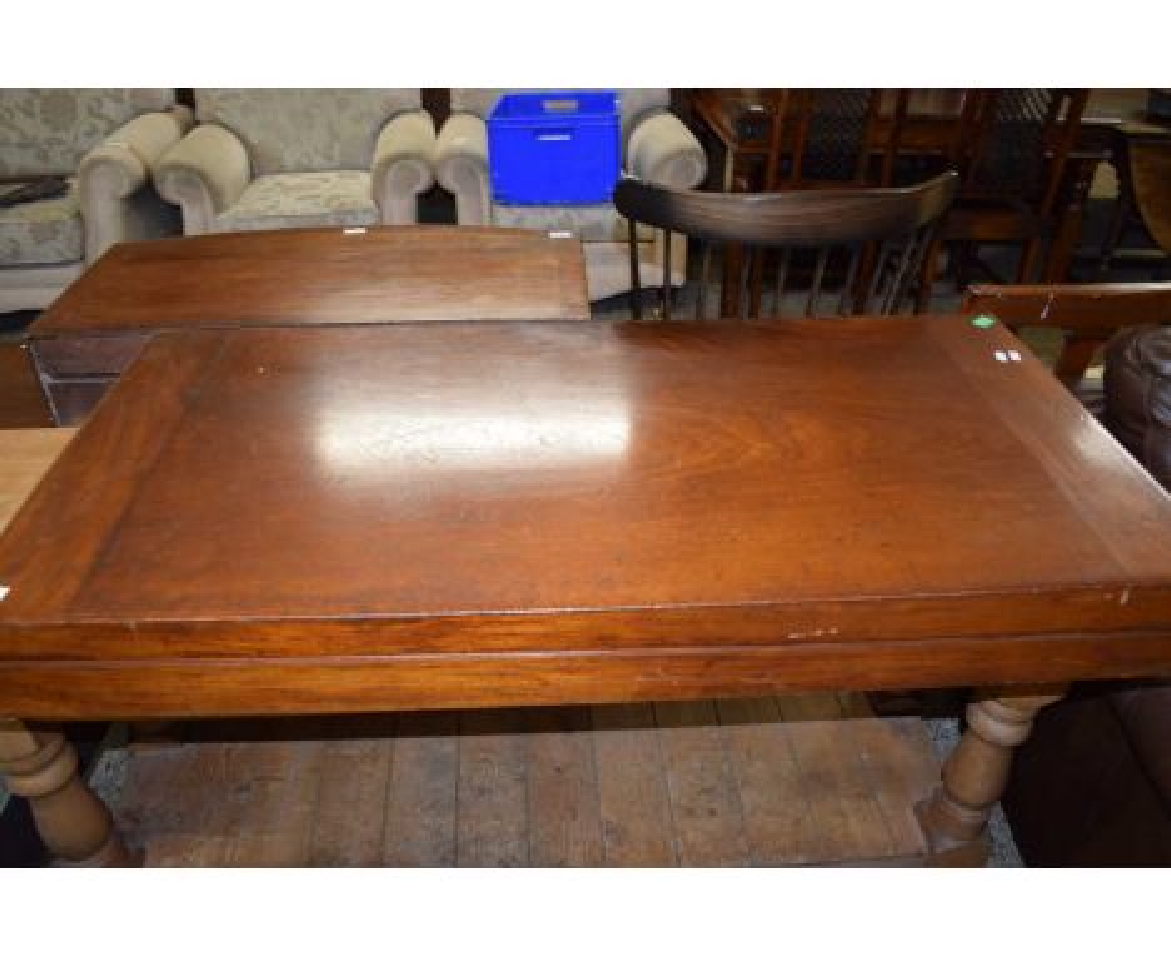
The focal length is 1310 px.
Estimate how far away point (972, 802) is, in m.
2.13
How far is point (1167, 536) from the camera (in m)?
1.74
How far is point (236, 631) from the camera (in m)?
1.65
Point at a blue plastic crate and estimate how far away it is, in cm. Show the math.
Pixel: (554, 148)
Edge pixels: (489, 158), (616, 136)
Size in the image = √((616 - 489)² + (158 - 136)²) = 129 px
Physical size ≈ 36.6 cm
Depth = focal length × physical size / size in the image = 1310 × 36.6 / 129 = 371.7 cm
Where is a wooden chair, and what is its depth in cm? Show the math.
Pixel: (801, 236)
Edge pixels: (629, 228), (929, 244)
Size in the image = √((929 - 629)² + (244 - 228)²) = 300 px
Physical size ≈ 49.6 cm
Depth = focal length × physical size / size in the image = 1310 × 49.6 / 300 = 216.6 cm
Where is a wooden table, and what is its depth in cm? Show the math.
Pixel: (296, 291)
Edge pixels: (31, 331), (581, 256)
Size in the image = √((581 - 31)² + (331 - 256)²) = 555 px
Physical size ≈ 105.0 cm
Depth = focal length × physical size / size in the image = 1310 × 105.0 / 555 = 247.8 cm
